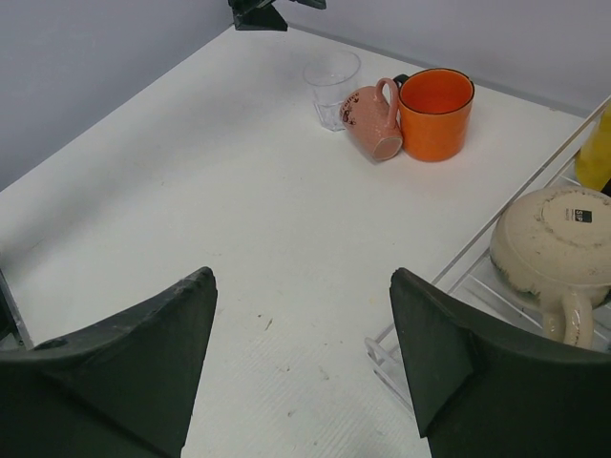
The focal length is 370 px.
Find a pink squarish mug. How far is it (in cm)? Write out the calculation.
Position in the image: (368, 116)
Opposite edges: (367, 86), (374, 158)
Size in pixels = √((374 - 367)² + (158 - 86)²) = 72 px
Actual size ≈ 9.9 cm
Depth = focal length × actual size / size in pixels = 370 × 9.9 / 72 = 50.9 cm
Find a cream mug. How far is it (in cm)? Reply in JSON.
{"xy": [550, 245], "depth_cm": 26.5}
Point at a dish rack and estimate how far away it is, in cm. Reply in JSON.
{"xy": [470, 279], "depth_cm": 39.8}
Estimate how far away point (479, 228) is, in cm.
42.8
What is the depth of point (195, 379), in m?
0.121
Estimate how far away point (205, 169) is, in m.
0.598
